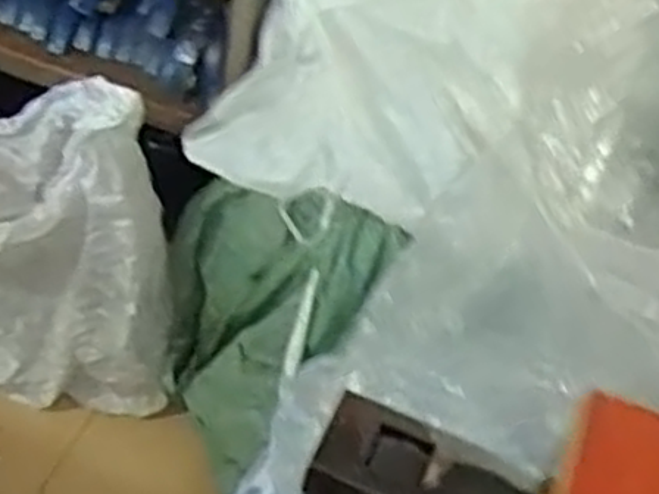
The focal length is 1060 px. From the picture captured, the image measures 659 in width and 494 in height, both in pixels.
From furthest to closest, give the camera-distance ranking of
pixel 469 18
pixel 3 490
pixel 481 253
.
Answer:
pixel 3 490 > pixel 469 18 > pixel 481 253

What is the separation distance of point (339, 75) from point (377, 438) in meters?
0.722

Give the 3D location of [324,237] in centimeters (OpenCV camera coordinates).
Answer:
(-0.9, -1.2, 140.7)

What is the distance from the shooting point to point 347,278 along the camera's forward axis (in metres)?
1.407

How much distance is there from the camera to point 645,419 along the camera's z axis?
25.16 inches

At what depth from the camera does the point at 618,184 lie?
3.743 ft

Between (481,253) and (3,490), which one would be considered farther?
(3,490)

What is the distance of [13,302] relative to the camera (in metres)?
1.583

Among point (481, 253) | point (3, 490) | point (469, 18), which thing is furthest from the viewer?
point (3, 490)

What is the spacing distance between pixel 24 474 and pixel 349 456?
3.841 feet

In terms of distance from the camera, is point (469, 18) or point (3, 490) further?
point (3, 490)

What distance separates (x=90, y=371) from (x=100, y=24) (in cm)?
58.6

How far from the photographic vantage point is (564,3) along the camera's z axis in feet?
4.024

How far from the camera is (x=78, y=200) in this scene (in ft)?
4.762

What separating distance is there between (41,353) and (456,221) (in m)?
0.988

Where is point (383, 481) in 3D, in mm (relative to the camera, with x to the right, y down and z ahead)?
(31, 140, 638)

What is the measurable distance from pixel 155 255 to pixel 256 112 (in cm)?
33.0

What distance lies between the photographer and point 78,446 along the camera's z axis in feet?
5.647

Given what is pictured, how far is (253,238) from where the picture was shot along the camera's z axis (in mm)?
1530

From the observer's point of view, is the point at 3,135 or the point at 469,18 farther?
the point at 3,135

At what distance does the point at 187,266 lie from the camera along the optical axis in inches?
63.93

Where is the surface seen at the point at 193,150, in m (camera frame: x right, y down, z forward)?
(-0.178, -0.125, 1.365)

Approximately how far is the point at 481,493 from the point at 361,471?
0.072m
